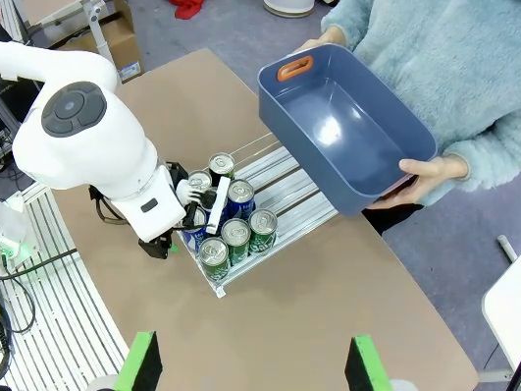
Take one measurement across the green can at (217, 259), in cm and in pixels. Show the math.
Physical size ≈ 4.7 cm
Opposite edges: (200, 261), (227, 258)
Apparent size = √((227 − 200)² + (261 − 258)²) = 27 px
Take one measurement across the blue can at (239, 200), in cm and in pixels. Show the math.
Physical size ≈ 4.6 cm
Opposite edges: (229, 200), (253, 200)
Apparent size = 253 − 229 = 24 px
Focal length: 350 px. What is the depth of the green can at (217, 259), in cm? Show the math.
Distance from the camera = focal length × physical size / apparent size = 350 × 4.7 / 27 = 60.9 cm
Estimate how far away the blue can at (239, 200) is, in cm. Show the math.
Distance from the camera = focal length × physical size / apparent size = 350 × 4.6 / 24 = 67.1 cm
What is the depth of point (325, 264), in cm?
74.4
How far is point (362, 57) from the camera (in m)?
0.630
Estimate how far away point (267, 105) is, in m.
0.573
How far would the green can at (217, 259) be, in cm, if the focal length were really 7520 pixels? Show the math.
Distance from the camera = focal length × physical size / apparent size = 7520 × 4.7 / 27 = 1309.0 cm
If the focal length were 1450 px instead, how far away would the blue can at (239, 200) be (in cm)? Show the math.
Distance from the camera = focal length × physical size / apparent size = 1450 × 4.6 / 24 = 277.9 cm
